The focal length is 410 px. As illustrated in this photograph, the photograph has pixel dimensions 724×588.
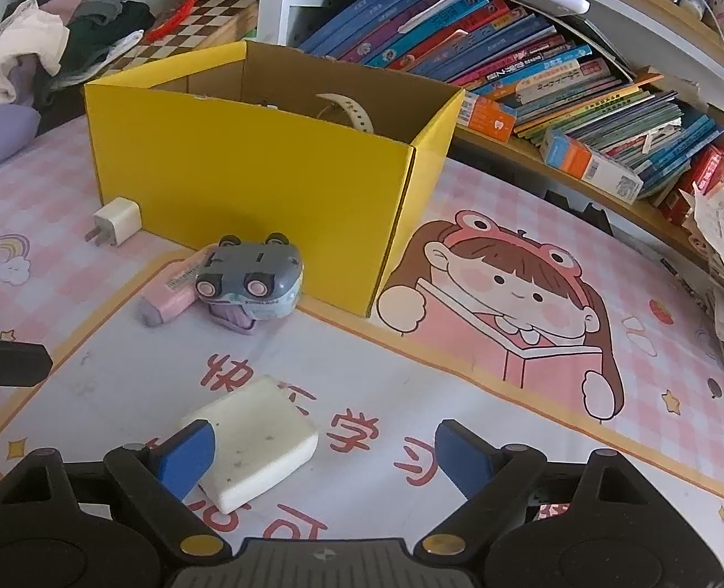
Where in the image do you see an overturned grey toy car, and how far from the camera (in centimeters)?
[250, 286], 20.8 centimeters

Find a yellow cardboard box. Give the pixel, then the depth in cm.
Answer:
(280,154), 21.0 cm

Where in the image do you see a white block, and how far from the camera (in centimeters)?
(253,446), 15.9 centimeters

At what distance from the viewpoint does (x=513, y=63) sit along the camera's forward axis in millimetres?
479

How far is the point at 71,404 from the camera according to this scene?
0.175m

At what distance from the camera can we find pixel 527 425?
0.230 meters

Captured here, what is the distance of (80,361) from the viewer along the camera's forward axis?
0.644 feet

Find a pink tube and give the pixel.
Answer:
(168, 294)

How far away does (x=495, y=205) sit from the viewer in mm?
440

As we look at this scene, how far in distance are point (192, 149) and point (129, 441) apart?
0.173 metres

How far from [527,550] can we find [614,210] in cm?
55.3

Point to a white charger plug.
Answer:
(114, 222)

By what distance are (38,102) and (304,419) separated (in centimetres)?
58.8

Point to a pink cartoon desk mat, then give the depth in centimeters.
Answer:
(501,319), 29.6 centimeters

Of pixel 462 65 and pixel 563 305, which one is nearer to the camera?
pixel 563 305

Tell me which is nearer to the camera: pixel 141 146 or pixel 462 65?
pixel 141 146

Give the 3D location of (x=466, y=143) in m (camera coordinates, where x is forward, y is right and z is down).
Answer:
(0.534, 0.147, -0.210)

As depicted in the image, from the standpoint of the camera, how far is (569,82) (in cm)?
46.9

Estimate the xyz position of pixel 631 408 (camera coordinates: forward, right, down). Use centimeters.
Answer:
(25.8, 21.0, 8.2)

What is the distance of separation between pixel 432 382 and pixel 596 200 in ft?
1.347

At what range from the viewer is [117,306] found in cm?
23.2

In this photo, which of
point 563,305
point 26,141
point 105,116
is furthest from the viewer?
point 26,141

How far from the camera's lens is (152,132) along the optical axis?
22.8 centimetres
